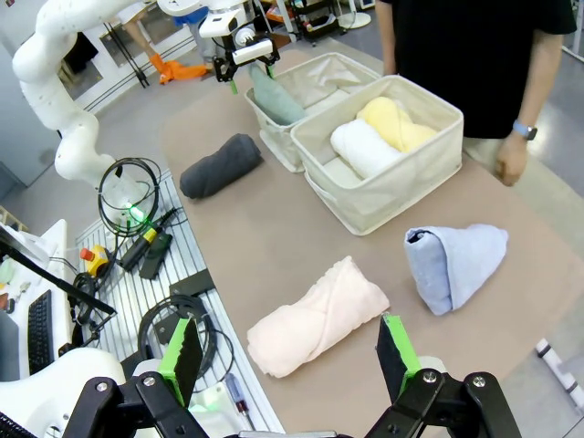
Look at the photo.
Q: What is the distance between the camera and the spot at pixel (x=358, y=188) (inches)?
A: 20.1 in.
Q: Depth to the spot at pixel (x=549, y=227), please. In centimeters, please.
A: 49.5 cm.
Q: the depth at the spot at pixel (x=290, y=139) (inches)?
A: 26.3 in.
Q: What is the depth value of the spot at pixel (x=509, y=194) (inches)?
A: 22.0 in.
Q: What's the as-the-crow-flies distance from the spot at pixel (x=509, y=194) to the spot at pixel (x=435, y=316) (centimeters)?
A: 29.6 cm.
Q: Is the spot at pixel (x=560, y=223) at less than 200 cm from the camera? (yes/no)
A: Yes.
